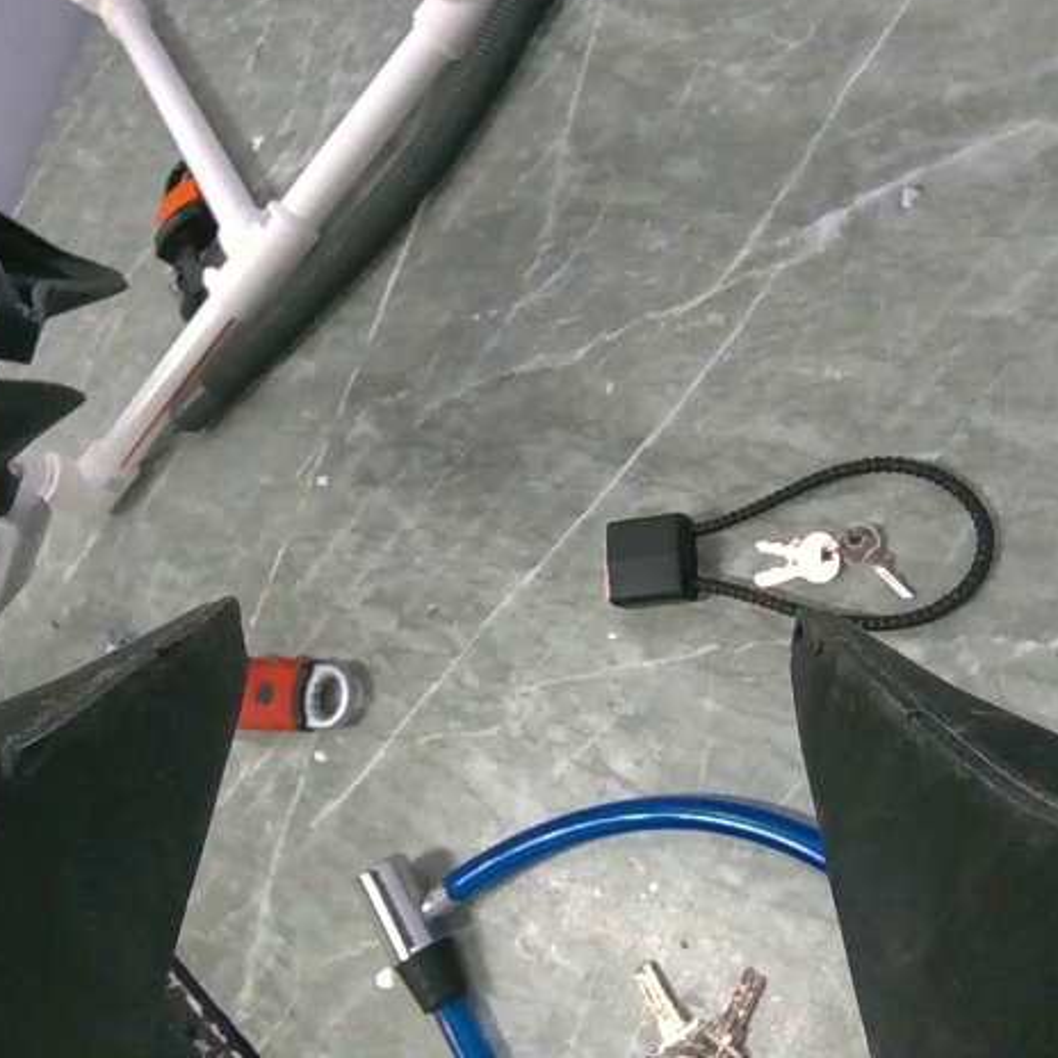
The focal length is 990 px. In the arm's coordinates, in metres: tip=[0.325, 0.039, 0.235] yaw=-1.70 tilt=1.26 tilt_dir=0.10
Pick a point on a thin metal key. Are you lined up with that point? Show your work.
Thin metal key: pixel (865, 546)
Where the gripper would land if lowered vertically: (925, 737)
Error right in the image ~ -0.013 m
Error up in the image ~ 0.066 m
Image right, in the arm's axes = (cos(yaw), sin(yaw)) = (cos(-1.70), sin(-1.70)) = (-0.129, -0.992)
Image up, in the arm's axes = (-sin(yaw), cos(yaw)) = (0.992, -0.129)
Move = error right * image right + error up * image up = -0.013 * (-0.129, -0.992) + 0.066 * (0.992, -0.129) = (0.067, 0.004) m
New position = tip + move = (0.325, 0.039) + (0.067, 0.004) = (0.392, 0.043) m
Length of the move = sqrt(0.067**2 + 0.004**2) = 0.067 m
Lined up (within 0.02 m)? 0.067 >= 0.02, so no
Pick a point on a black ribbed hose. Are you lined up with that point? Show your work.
Black ribbed hose: pixel (470, 87)
Where the gripper would land if lowered vertically: (925, 737)
Error right in the image ~ -0.183 m
Error up in the image ~ 0.332 m
Image right, in the arm's axes = (cos(yaw), sin(yaw)) = (cos(-1.70), sin(-1.70)) = (-0.129, -0.992)
Image up, in the arm's axes = (-sin(yaw), cos(yaw)) = (0.992, -0.129)
Move = error right * image right + error up * image up = -0.183 * (-0.129, -0.992) + 0.332 * (0.992, -0.129) = (0.353, 0.139) m
New position = tip + move = (0.325, 0.039) + (0.353, 0.139) = (0.678, 0.178) m
Length of the move = sqrt(0.353**2 + 0.139**2) = 0.379 m
Lined up (within 0.02 m)? 0.379 >= 0.02, so no
